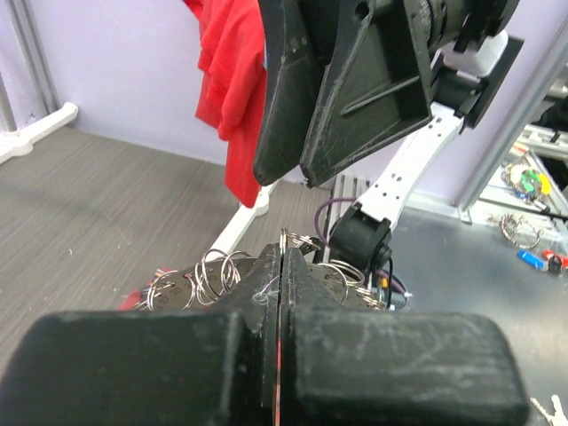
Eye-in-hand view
Along the viewing direction, how far away is the surface at (333, 338)? (in meters)
0.033
Along the viewing direction, how far away is the surface at (290, 152)? (in meters)
0.190
Along the viewing direction, how far away is the surface at (544, 320)? (in meters)
0.580
